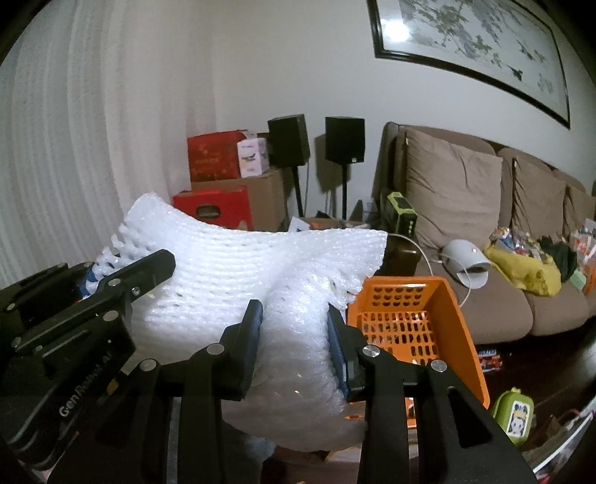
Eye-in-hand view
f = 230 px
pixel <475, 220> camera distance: 0.759 m
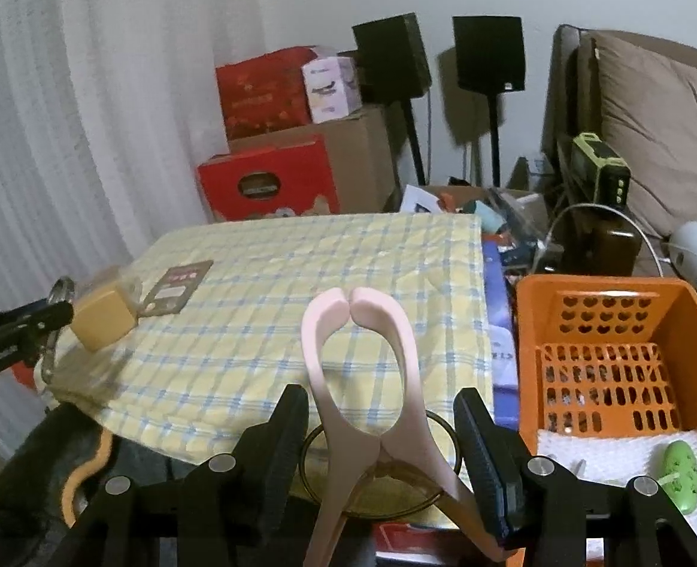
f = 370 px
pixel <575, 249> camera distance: 0.492 m
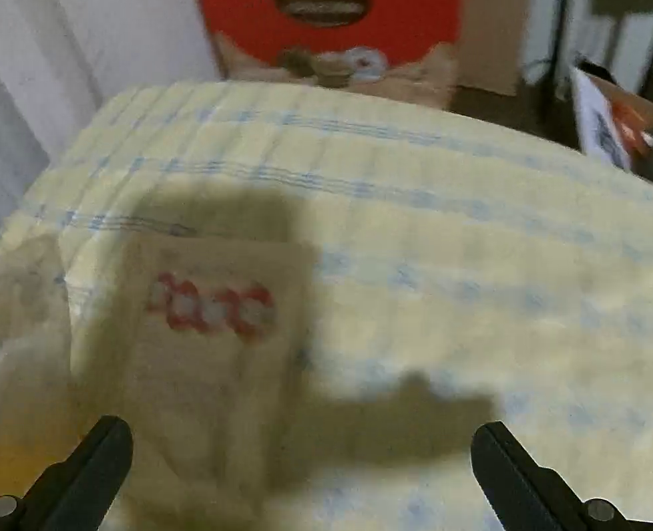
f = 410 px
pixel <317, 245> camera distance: 0.186 m
